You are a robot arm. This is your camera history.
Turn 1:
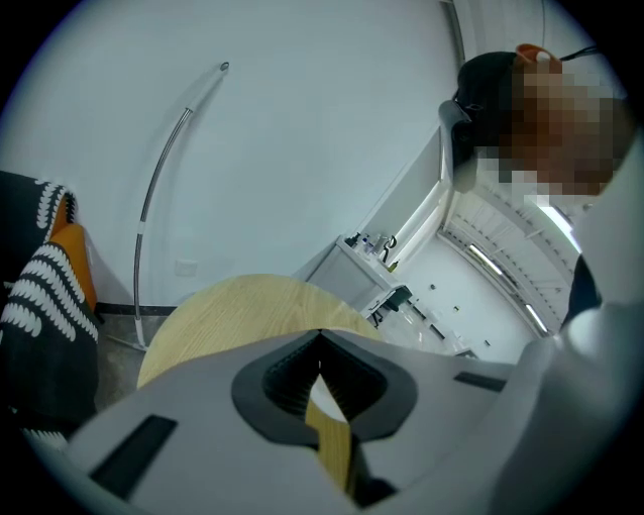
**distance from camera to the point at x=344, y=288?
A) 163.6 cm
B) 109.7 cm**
B)

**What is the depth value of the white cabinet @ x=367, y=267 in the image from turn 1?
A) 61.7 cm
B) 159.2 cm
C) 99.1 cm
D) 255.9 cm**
C)

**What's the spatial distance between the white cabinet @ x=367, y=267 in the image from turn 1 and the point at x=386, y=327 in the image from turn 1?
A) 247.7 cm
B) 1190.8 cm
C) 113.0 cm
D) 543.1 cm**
A)

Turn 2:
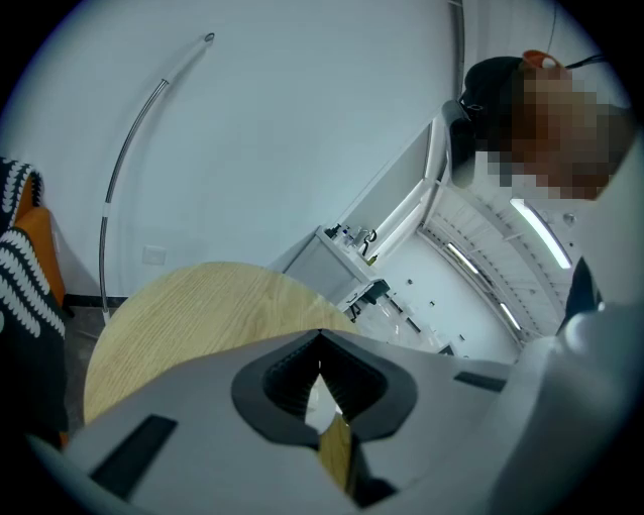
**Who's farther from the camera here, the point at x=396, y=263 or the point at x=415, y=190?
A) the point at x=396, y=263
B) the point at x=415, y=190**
A)

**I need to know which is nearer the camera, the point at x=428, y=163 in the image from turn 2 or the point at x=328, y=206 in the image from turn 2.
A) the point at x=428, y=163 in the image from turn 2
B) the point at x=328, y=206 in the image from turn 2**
B)

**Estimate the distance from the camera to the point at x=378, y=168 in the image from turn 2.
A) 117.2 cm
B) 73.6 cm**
A)

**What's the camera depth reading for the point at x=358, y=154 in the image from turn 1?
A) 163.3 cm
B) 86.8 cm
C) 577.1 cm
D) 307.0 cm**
B)

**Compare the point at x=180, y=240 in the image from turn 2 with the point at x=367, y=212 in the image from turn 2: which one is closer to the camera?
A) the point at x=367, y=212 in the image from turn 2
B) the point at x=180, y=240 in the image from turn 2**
B)

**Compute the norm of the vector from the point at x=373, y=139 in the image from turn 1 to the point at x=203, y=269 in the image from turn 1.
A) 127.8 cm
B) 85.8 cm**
A)

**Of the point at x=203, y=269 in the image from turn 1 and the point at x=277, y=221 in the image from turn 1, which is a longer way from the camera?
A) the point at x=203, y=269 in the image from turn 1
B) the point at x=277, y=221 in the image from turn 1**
B)

